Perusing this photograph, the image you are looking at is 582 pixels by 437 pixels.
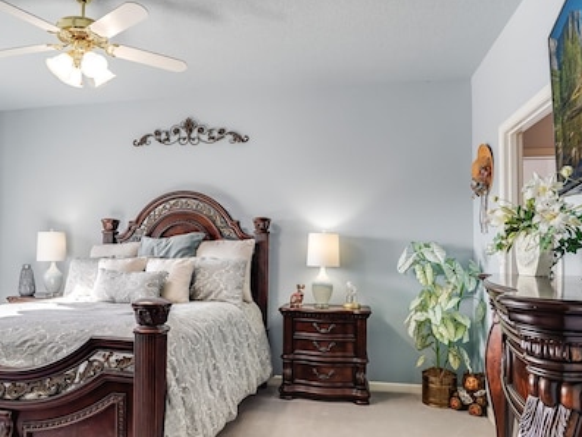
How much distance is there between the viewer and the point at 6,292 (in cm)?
478

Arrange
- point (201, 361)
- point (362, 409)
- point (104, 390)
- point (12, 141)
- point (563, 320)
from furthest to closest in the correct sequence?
point (12, 141) → point (362, 409) → point (201, 361) → point (104, 390) → point (563, 320)

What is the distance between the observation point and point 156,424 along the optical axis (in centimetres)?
186

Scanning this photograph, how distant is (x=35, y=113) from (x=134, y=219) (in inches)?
64.1

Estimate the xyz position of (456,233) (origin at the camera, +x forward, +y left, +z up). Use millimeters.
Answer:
(4153, -1407, -146)

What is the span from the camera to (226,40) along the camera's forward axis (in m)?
3.40

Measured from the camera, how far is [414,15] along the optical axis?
10.2ft

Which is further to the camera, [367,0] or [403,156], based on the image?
[403,156]

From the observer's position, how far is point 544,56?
259cm

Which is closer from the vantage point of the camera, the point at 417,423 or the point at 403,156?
the point at 417,423

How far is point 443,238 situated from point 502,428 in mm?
2572

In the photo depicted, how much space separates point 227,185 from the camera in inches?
177

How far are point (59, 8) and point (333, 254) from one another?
2598 millimetres

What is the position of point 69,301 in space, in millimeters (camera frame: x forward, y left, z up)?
(3411, 1675, -628)

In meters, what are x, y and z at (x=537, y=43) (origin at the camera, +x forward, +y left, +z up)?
(2.69, -1.30, 0.92)

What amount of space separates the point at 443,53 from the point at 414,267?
168 centimetres

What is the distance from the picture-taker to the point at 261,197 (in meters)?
4.43

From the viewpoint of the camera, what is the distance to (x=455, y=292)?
146 inches

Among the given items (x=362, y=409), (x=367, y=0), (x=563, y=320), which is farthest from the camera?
(x=362, y=409)

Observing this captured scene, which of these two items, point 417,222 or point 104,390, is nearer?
point 104,390

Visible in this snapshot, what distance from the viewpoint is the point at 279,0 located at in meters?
2.87

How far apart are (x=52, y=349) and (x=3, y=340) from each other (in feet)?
0.91

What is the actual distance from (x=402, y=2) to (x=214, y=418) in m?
2.60
